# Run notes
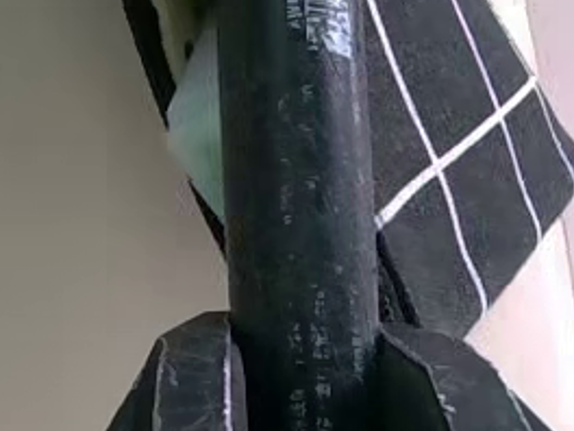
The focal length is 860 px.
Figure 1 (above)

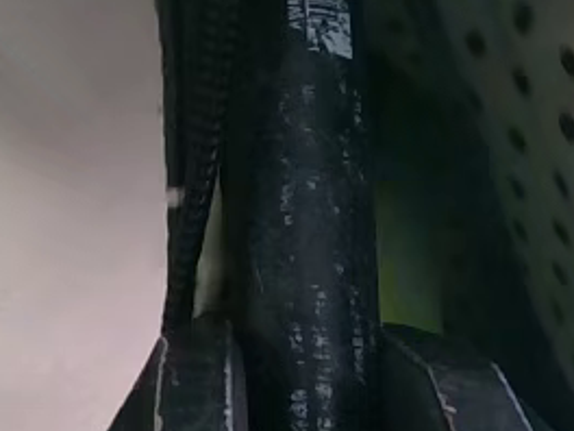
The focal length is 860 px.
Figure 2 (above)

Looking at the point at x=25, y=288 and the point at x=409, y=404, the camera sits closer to the point at x=409, y=404.
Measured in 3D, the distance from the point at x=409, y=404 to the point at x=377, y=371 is 1 cm.
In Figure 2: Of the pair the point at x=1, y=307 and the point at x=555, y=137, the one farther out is the point at x=1, y=307.
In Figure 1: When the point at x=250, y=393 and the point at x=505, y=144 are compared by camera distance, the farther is the point at x=505, y=144.
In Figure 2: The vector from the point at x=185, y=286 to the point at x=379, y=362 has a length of 2 cm.
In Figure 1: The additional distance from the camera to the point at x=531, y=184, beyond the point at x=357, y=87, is 8 cm.
